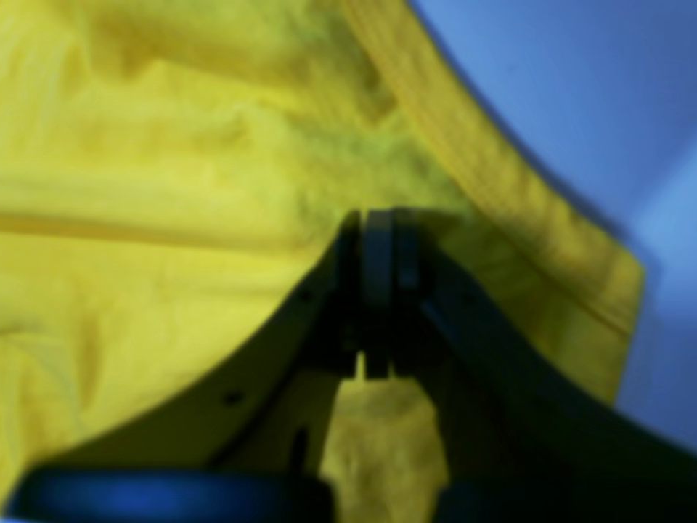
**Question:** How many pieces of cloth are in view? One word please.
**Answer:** One

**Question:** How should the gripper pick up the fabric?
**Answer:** Pinch a fold or the hemmed edge gently and lift slowly so it doesn't slip or snag.

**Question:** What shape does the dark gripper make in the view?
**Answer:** It tapers from a wide base at the bottom to a narrow tip near the middle.

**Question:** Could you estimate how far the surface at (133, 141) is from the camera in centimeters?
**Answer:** Depth: 14.8 centimetres.

